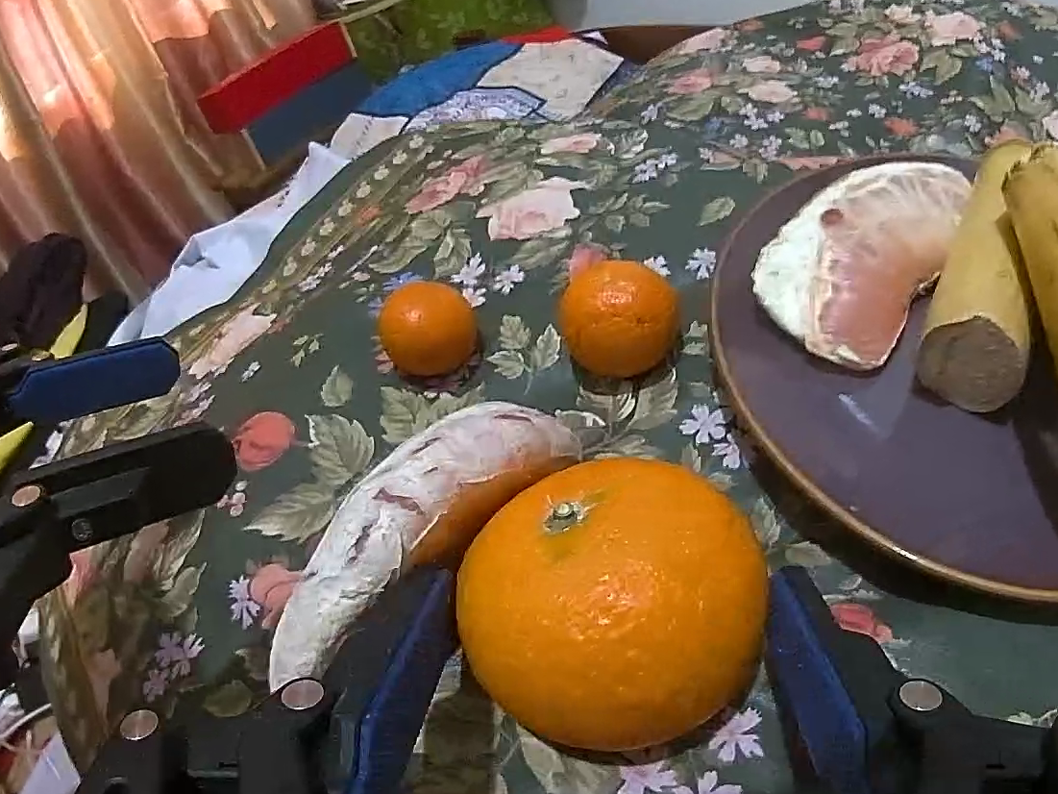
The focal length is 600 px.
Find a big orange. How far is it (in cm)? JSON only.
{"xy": [615, 604], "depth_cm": 9.4}
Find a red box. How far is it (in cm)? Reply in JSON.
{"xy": [279, 75], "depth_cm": 77.2}
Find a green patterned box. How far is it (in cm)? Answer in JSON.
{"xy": [471, 3], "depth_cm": 118.0}
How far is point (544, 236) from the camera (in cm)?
23.0
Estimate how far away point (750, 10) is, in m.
1.166
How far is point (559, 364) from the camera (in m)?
0.195
